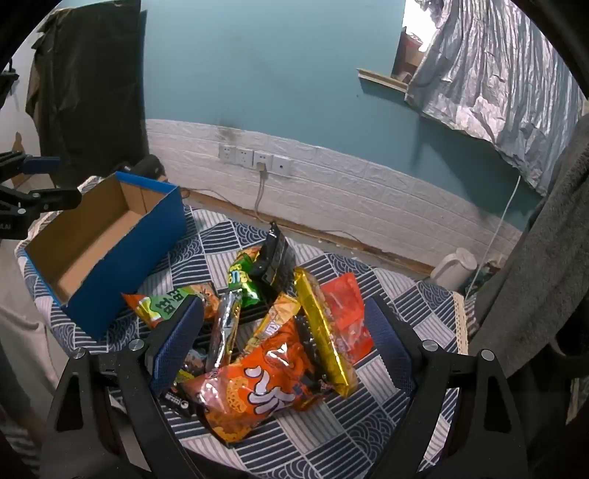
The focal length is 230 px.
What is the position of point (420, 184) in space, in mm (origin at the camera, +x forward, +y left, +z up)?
(736, -516, 205)

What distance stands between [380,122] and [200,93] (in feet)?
2.394

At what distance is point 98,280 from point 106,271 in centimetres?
2.0

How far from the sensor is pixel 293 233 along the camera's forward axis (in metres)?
1.050

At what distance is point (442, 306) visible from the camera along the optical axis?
38.7cm

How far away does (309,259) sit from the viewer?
17.26 inches

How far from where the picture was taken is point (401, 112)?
60.5 centimetres

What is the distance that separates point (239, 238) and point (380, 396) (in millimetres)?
390

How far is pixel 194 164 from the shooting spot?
1031 millimetres

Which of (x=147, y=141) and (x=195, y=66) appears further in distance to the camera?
(x=147, y=141)

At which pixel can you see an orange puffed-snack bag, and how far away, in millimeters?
[253, 379], 194 millimeters

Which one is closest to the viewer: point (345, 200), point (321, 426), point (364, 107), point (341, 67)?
point (321, 426)

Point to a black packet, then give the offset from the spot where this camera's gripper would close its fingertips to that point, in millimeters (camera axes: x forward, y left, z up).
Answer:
(274, 258), offset (229, 17, 5)

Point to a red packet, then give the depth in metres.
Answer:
(346, 313), 0.352 metres

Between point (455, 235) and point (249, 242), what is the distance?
892 mm

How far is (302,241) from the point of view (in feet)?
3.344

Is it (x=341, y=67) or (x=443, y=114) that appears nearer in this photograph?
(x=443, y=114)

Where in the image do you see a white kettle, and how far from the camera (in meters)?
[454, 272], 0.720 meters

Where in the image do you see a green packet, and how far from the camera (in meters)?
(240, 278), 0.334 meters

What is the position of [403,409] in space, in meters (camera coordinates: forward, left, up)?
(0.248, -0.188, -0.273)

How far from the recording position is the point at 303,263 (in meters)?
0.436

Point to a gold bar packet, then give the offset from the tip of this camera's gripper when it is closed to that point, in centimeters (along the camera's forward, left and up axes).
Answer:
[319, 327], offset (18.7, -5.0, -9.6)

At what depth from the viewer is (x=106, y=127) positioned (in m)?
0.725
